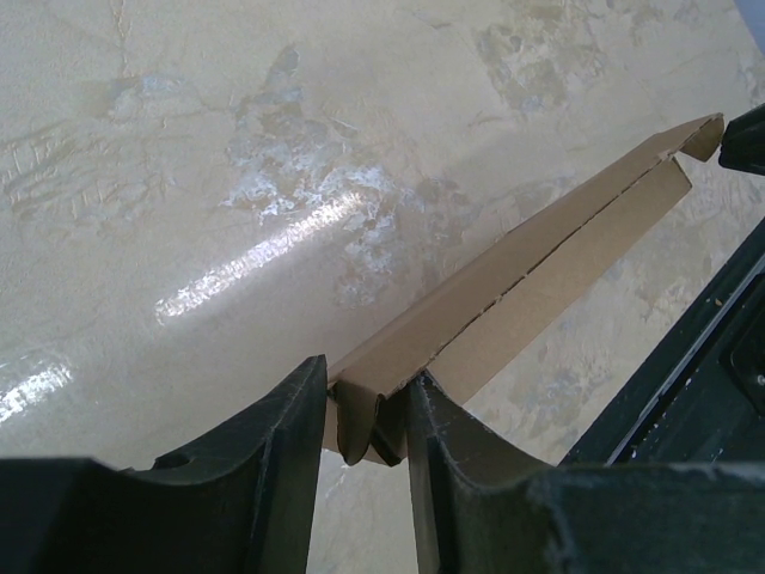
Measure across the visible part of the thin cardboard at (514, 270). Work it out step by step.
True size ≈ 3.6 cm
Edge pixels: (492, 246), (555, 317)
Size in pixels = √((555 - 492)² + (317 - 246)²) = 95 px
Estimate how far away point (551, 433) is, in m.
0.332
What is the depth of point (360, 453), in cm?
14.1
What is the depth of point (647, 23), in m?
0.457
